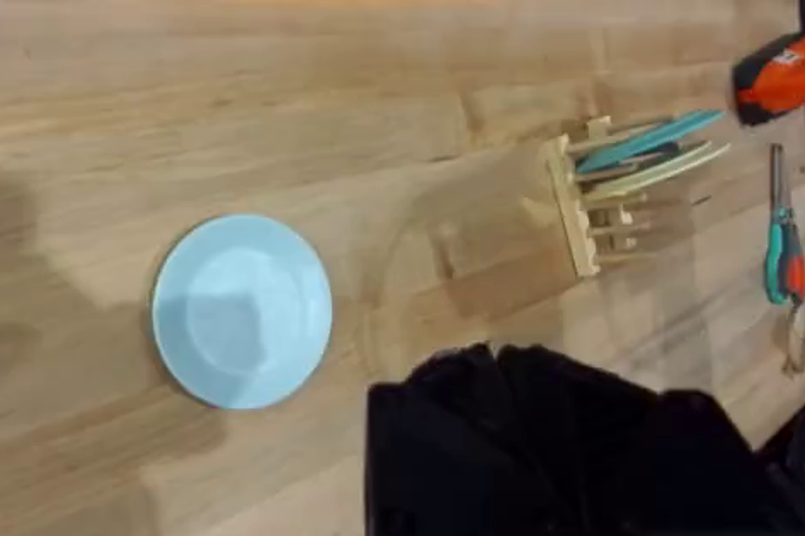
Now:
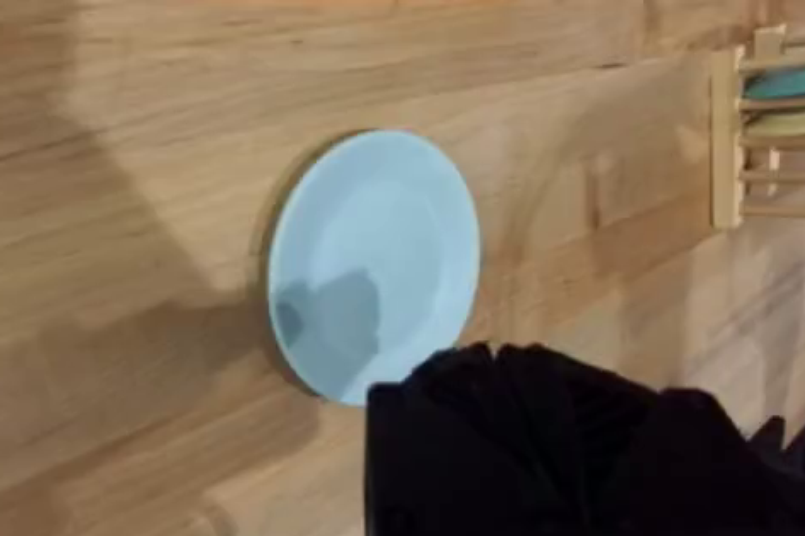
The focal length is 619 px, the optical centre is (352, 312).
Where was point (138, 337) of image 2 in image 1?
[60, 355]
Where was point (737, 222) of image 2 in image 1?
[595, 270]
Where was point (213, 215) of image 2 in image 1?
[112, 274]
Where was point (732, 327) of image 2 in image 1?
[625, 362]
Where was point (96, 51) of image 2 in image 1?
[27, 179]
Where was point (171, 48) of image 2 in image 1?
[78, 173]
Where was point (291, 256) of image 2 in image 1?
[171, 300]
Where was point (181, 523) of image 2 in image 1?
[96, 492]
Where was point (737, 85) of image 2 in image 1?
[567, 164]
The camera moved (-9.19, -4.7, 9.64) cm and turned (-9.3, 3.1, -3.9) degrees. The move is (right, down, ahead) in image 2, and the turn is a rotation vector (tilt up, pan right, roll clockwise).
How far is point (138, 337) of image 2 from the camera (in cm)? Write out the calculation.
Match in image 1: (60, 355)
Lens distortion: small
Without the rotation = (60, 355) rotated by (9.3, -3.1, 3.9) degrees = (18, 232)
Parallax in x = 18 − 138 = -120 px
Pixels from centre = 18 − 352 = -334 px
Depth = (focal length × move right − pixels from centre × move ahead) / parallax = (619 × (-9.19) − (-334) × 9.64) / (-120) = (-5688.61 − (-3219.76)) / (-120) = -2468.85 / (-120) = 20.6 cm
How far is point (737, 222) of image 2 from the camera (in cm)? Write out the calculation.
Match in image 1: (595, 270)
Lens distortion: small
Without the rotation = (595, 270) rotated by (9.3, -3.1, 3.9) degrees = (568, 185)
Parallax in x = 568 − 737 = -169 px
Pixels from centre = 568 − 352 = 216 px
Depth = (focal length × move right − pixels from centre × move ahead) / parallax = (619 × (-9.19) − 216 × 9.64) / (-169) = (-5688.61 − 2082.24) / (-169) = -7770.85 / (-169) = 46.0 cm
